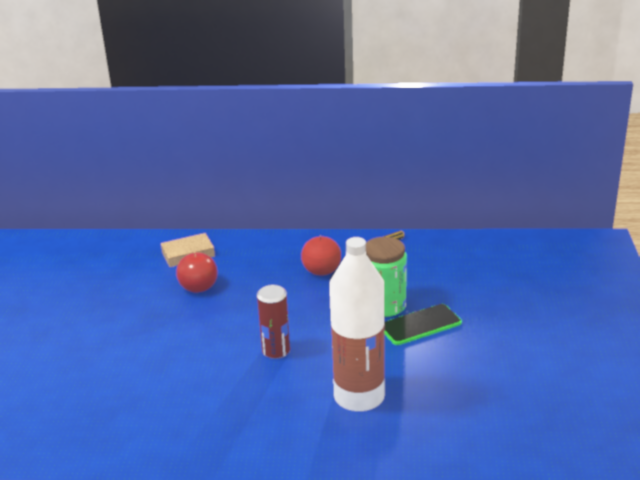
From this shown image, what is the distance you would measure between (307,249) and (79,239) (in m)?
0.561

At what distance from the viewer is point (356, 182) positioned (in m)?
2.234

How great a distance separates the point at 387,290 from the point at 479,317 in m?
0.190

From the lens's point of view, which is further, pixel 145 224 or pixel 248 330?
pixel 145 224

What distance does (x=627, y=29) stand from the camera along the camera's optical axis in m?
4.093

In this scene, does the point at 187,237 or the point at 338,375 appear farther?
the point at 187,237

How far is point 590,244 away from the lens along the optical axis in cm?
202.0

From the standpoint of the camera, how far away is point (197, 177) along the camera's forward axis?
2254mm

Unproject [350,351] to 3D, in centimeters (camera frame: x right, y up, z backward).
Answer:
(5.0, -18.3, -152.6)

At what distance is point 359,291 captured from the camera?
1469mm

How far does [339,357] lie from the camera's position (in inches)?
60.92

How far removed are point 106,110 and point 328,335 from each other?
81.5cm

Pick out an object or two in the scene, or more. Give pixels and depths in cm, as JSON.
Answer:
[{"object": "box", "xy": [186, 247], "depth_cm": 202.7}, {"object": "phone", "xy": [420, 324], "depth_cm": 178.1}]

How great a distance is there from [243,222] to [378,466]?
38.19 inches

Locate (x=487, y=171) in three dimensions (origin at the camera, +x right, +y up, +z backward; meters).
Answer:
(0.396, 0.162, -2.196)

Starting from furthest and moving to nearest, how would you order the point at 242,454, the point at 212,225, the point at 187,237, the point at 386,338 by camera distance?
the point at 212,225, the point at 187,237, the point at 386,338, the point at 242,454

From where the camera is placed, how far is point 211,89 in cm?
213.3

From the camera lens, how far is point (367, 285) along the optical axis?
1.472 meters
